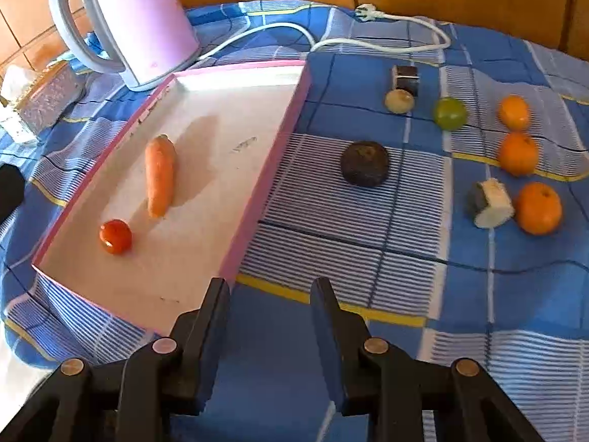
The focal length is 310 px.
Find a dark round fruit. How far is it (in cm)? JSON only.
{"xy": [364, 161], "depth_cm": 22.5}
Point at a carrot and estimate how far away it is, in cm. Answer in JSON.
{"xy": [161, 156], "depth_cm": 26.8}
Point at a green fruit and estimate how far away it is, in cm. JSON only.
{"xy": [449, 110], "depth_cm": 24.1}
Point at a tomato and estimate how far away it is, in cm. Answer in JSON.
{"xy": [116, 234], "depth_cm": 22.7}
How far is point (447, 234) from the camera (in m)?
0.192
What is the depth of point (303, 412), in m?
0.140
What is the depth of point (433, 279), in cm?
17.5
